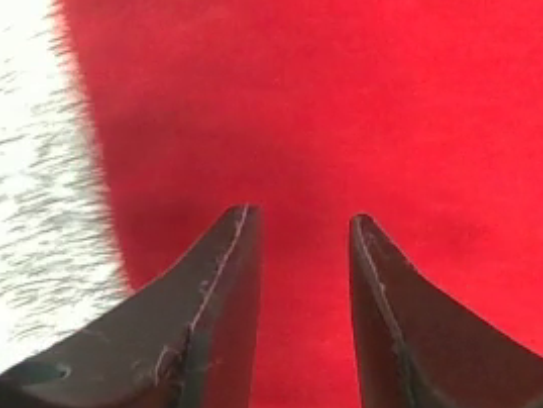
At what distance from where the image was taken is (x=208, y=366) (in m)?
0.080

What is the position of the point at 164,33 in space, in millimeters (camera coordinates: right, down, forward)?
(-22, -36, 165)

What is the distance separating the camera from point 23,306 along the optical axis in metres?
0.195

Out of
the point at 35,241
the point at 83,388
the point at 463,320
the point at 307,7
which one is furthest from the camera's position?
the point at 35,241

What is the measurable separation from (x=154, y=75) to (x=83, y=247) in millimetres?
45

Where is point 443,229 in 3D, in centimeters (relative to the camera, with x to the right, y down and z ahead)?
(3.8, 0.5, 17.5)

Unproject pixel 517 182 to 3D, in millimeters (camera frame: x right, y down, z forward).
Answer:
(53, -5, 169)

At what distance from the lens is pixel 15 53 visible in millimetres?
170

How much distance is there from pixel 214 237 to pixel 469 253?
72 millimetres

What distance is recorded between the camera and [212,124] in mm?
172

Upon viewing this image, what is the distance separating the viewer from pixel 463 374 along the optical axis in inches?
2.99

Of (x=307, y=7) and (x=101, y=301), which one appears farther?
(x=101, y=301)

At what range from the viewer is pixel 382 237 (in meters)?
0.129

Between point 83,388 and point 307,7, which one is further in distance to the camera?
point 307,7

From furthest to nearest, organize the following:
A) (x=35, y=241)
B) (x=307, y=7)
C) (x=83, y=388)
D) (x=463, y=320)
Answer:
(x=35, y=241)
(x=307, y=7)
(x=463, y=320)
(x=83, y=388)

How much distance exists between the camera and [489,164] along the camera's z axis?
0.168 metres

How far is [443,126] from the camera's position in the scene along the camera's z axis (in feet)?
0.545

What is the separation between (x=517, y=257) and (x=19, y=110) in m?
0.115

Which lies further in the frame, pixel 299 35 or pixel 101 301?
pixel 101 301

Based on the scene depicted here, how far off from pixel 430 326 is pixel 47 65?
0.112 m

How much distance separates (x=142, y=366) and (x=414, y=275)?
0.045 m

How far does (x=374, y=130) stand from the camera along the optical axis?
16.9cm

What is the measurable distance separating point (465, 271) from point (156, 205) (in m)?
0.071
